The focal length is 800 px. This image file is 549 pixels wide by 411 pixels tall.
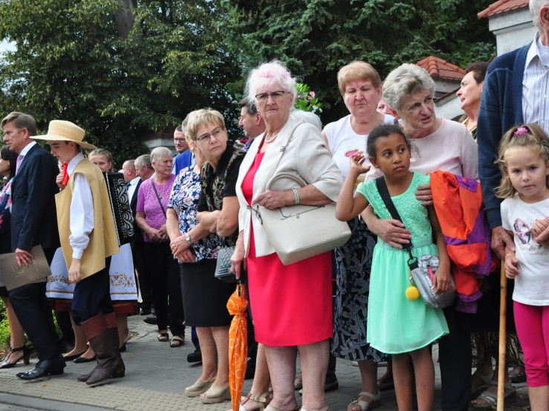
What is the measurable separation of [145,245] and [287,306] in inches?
186

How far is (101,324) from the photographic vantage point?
6.91 meters

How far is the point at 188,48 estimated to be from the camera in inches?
1147

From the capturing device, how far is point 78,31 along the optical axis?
2902 cm

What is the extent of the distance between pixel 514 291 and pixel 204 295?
8.08 ft

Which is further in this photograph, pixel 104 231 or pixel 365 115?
pixel 104 231

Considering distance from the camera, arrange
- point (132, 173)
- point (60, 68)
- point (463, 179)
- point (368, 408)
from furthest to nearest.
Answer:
point (60, 68)
point (132, 173)
point (368, 408)
point (463, 179)

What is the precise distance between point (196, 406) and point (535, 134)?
3.09 m

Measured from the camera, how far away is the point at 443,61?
1246 cm

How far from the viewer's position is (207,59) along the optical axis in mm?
27824

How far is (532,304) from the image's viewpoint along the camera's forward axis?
12.8 feet

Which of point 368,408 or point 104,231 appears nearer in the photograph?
point 368,408

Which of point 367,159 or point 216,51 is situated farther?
point 216,51

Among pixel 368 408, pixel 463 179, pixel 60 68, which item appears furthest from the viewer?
pixel 60 68

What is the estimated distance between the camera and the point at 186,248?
18.9ft

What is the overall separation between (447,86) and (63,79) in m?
20.1

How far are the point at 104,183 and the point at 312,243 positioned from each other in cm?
316

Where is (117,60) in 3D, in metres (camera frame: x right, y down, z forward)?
(-5.50, -5.08, 28.43)

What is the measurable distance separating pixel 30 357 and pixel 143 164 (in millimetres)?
2742

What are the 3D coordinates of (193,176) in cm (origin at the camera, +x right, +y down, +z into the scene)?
(-60, -22, 601)

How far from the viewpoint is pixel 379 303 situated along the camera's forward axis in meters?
4.37

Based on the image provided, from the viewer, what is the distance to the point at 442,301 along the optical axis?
4179 millimetres

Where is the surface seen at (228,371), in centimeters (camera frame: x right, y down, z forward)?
(-33, 119, 579)
